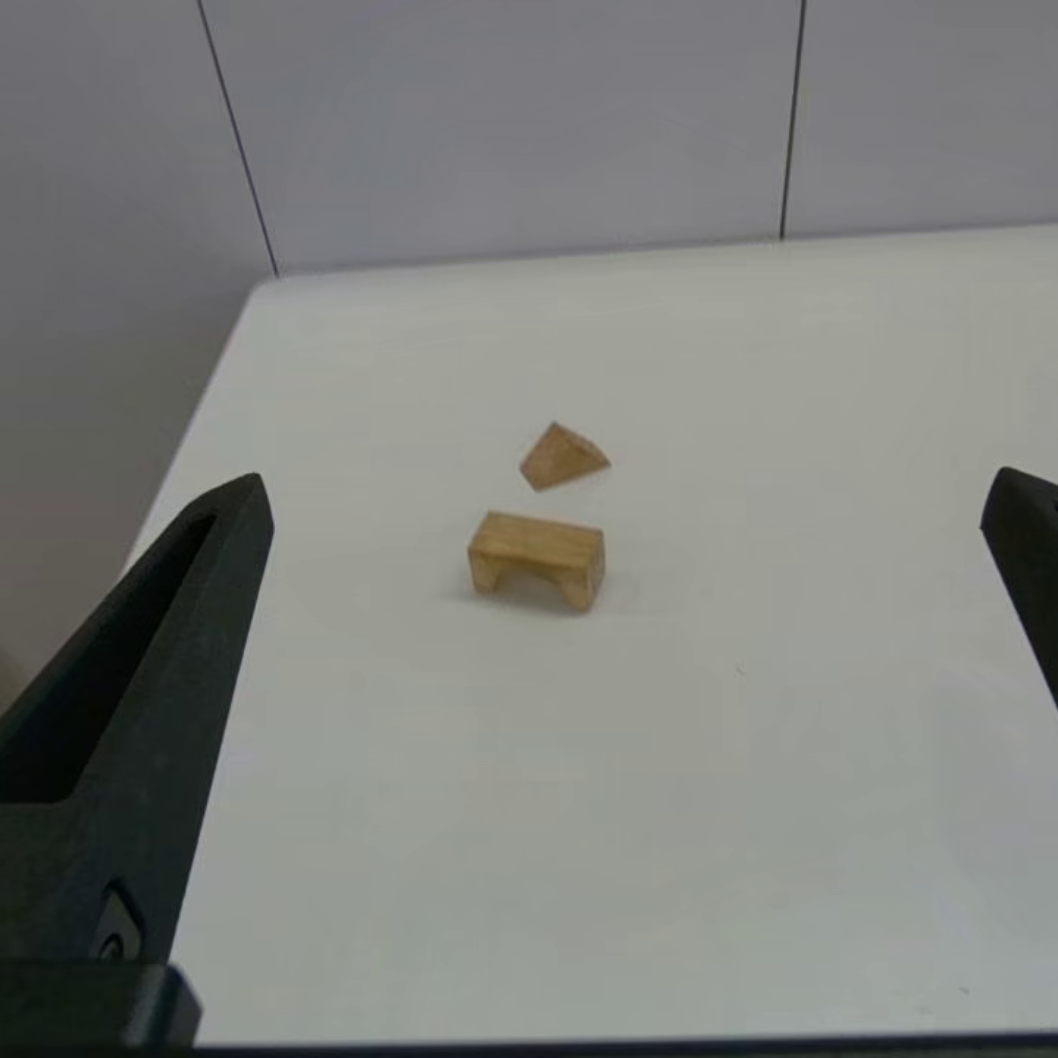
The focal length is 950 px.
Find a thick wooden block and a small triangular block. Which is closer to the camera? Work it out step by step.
Thick wooden block: at (522, 545), depth ≈ 45.1 cm
Small triangular block: at (562, 457), depth ≈ 53.4 cm
Compare the depths: 45.1 < 53.4
Answer: thick wooden block
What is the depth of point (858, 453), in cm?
53.9
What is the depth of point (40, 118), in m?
0.661
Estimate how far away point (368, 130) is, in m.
0.670
